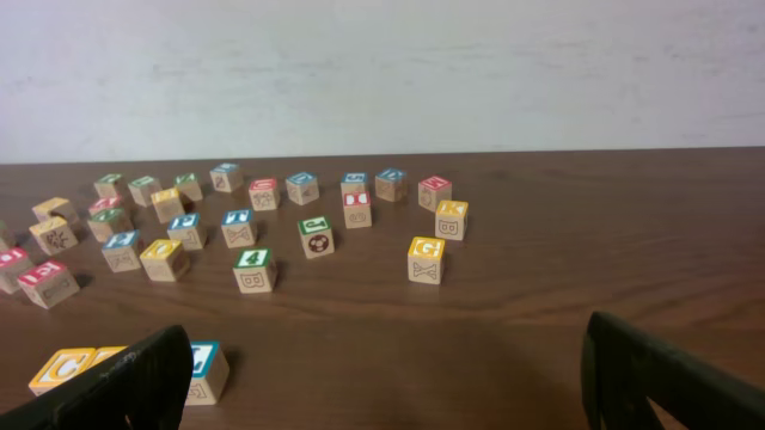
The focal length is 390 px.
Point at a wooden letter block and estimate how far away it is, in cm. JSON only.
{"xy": [426, 250], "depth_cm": 34.9}
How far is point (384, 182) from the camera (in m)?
0.479
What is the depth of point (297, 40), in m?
0.548
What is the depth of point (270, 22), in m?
0.538
